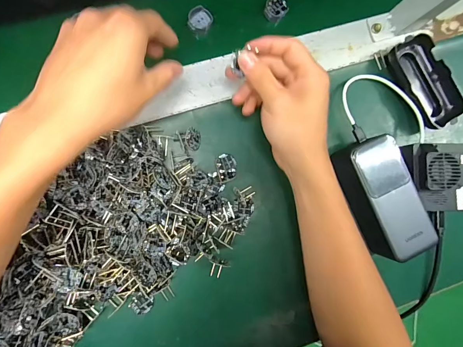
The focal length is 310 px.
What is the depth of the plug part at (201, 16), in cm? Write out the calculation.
Endpoints: (187, 17), (213, 17)
Actual span ≈ 3.0 cm
Span in the image = 213 − 187 = 26 px
Distance = focal length × actual span / span in the image = 310 × 3.0 / 26 = 35.8 cm
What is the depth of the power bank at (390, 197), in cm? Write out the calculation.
Endpoints: (355, 142), (408, 260)
Actual span ≈ 14.3 cm
Span in the image = √((408 − 355)² + (260 − 142)²) = 129 px
Distance = focal length × actual span / span in the image = 310 × 14.3 / 129 = 34.4 cm
